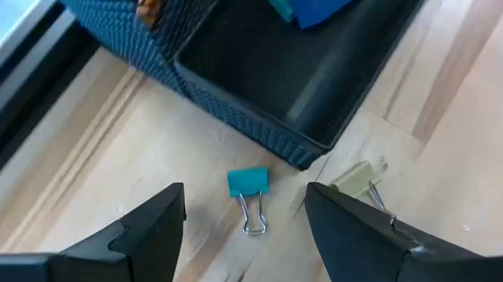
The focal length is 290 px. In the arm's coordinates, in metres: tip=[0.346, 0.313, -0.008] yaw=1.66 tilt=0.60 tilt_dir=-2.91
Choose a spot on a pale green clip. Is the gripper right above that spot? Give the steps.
Pale green clip: pixel (362, 178)
Spot straight below the gripper: (252, 197)
Gap right in the picture: about 0.042 m
Gap up in the picture: about 0.007 m
Picture right, in the arm's axes = (cos(yaw), sin(yaw)) = (cos(1.66), sin(1.66)) = (-0.089, 0.996)
Picture up, in the arm's axes = (-sin(yaw), cos(yaw)) = (-0.996, -0.089)
Move = gap right * picture right + gap up * picture up = 0.042 * (-0.089, 0.996) + 0.007 * (-0.996, -0.089) = (-0.011, 0.041) m
Target = tip + move = (0.346, 0.313) + (-0.011, 0.041) = (0.335, 0.354) m
Distance to move = sqrt((-0.011)^2 + 0.041^2) = 0.042 m
Lined up (within 0.02 m)? 0.042 >= 0.02, so no
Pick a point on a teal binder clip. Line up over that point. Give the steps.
Teal binder clip: pixel (248, 194)
Spot straight below the gripper: (252, 197)
Gap right in the picture: about -0.002 m
Gap up in the picture: about 0.002 m
Picture right, in the arm's axes = (cos(yaw), sin(yaw)) = (cos(1.66), sin(1.66)) = (-0.089, 0.996)
Picture up, in the arm's axes = (-sin(yaw), cos(yaw)) = (-0.996, -0.089)
Move = gap right * picture right + gap up * picture up = -0.002 * (-0.089, 0.996) + 0.002 * (-0.996, -0.089) = (-0.002, -0.002) m
Target = tip + move = (0.346, 0.313) + (-0.002, -0.002) = (0.344, 0.311) m
Distance to move = sqrt((-0.002)^2 + (-0.002)^2) = 0.003 m
Lined up before the move (within 0.02 m)? 0.003 < 0.02, so yes
